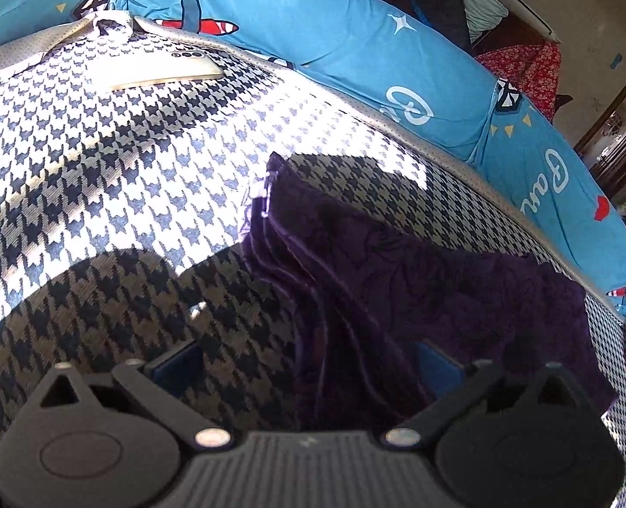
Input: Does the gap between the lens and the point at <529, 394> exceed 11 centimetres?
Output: No.
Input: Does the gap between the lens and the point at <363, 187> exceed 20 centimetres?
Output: Yes.
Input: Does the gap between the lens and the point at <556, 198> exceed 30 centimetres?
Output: Yes.
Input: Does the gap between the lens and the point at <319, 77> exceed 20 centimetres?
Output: Yes.
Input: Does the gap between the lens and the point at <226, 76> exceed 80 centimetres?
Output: No.
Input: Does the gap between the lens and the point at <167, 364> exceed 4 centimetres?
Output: Yes.
